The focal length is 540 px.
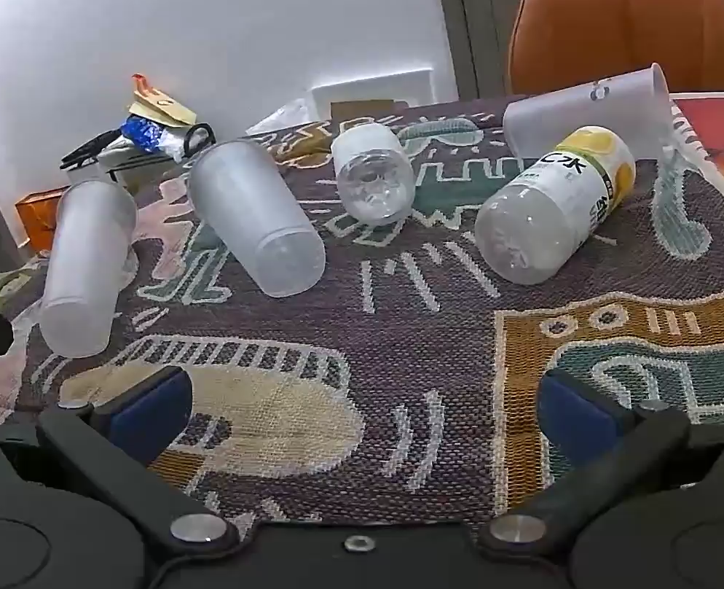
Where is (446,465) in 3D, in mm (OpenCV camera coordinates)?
(38, 78, 236)

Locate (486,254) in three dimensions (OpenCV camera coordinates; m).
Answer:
(0.078, -0.024, 0.336)

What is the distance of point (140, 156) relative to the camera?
2028 millimetres

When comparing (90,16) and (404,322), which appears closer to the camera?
(404,322)

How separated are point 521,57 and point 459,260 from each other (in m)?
0.589

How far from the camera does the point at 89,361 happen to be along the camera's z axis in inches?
14.49

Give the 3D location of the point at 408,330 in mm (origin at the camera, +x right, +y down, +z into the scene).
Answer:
(28, 22, 325)

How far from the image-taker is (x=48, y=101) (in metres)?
2.175

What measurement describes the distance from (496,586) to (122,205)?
50.3 centimetres

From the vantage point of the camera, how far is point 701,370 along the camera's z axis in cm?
23.6

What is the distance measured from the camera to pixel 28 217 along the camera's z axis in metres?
2.448

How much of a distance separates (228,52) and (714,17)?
67.81 inches

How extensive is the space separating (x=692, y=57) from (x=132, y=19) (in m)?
2.033

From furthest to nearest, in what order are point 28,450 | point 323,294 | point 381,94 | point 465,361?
point 381,94 > point 323,294 > point 465,361 > point 28,450

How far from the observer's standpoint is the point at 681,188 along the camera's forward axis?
0.343 meters

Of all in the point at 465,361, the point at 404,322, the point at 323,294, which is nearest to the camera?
the point at 465,361

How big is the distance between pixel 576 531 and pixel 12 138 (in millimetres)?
3056

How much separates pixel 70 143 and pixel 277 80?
3.786 feet

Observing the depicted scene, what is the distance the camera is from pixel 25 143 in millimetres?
2342

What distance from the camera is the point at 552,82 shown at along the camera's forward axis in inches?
31.71

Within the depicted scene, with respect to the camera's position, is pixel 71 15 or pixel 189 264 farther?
pixel 71 15

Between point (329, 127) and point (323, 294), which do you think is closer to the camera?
point (323, 294)

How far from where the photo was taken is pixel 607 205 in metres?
0.332
